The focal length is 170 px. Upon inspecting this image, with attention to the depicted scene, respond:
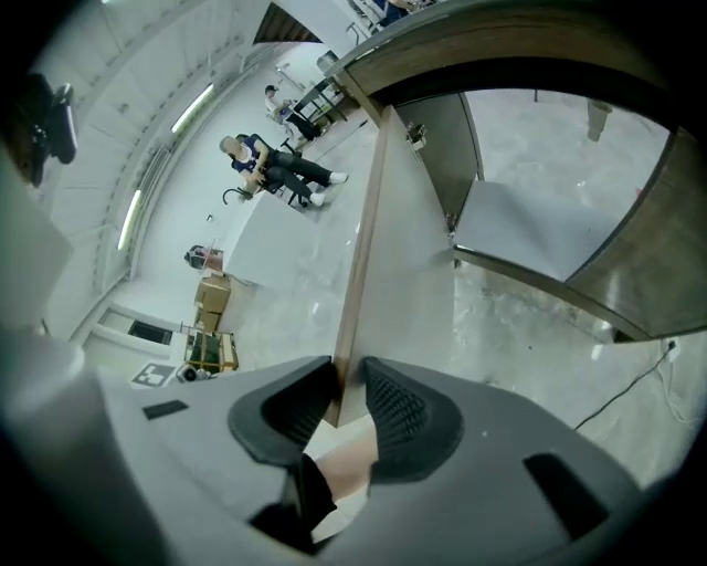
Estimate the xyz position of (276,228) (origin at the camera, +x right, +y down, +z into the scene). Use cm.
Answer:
(-63.7, -41.7, 134.6)

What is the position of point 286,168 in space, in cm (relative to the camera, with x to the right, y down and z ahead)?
(-70.9, -120.1, 160.4)

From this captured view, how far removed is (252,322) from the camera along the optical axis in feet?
6.163

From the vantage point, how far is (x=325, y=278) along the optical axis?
1246 mm

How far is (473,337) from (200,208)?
491.5 cm

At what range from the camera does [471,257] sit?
47.6 cm

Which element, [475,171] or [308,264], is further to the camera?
[308,264]

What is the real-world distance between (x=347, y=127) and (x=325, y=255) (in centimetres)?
245.3

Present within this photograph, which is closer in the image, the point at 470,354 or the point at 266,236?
the point at 470,354

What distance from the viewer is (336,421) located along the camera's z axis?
0.097 meters

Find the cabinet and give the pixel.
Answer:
(531,210)

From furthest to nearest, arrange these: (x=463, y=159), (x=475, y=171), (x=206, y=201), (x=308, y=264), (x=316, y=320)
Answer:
(x=206, y=201)
(x=308, y=264)
(x=316, y=320)
(x=475, y=171)
(x=463, y=159)

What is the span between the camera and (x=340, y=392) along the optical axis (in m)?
0.098

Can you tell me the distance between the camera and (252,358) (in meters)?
1.607

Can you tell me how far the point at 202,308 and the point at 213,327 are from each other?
51.8cm

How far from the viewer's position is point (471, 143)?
0.414m

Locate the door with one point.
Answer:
(409, 243)

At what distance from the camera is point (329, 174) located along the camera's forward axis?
1.679m

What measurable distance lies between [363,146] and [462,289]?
1865 mm
